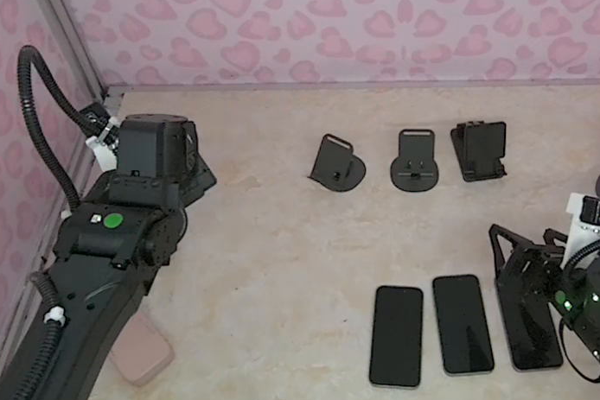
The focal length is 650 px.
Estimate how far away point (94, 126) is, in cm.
64.6
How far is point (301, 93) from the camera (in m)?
1.22
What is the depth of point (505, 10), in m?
1.14
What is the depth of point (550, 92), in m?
1.22
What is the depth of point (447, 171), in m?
1.11
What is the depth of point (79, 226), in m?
0.53
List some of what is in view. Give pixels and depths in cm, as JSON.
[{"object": "round stand", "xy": [414, 169], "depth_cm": 105.5}, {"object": "black phone", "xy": [463, 320], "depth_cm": 92.9}, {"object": "black phone", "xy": [398, 336], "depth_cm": 91.2}, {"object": "round stand", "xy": [335, 165], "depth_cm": 104.9}]
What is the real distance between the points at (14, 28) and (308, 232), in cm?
55.7
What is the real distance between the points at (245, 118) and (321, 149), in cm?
21.4
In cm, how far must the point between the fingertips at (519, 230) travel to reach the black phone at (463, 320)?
17.0
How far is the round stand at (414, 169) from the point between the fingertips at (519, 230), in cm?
24.8
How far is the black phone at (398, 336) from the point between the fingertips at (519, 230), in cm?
23.1
